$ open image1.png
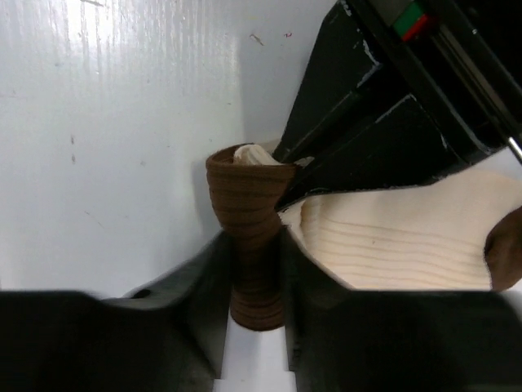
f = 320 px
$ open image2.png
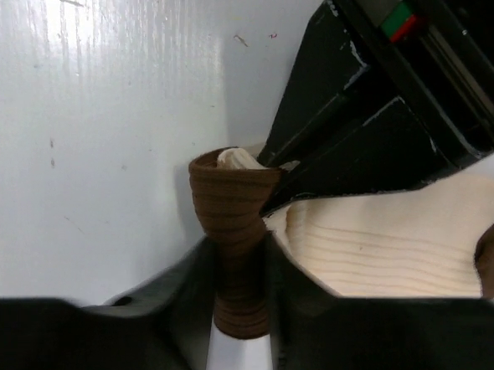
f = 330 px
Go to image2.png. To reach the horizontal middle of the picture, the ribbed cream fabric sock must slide left.
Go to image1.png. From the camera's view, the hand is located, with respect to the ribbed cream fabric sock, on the left.
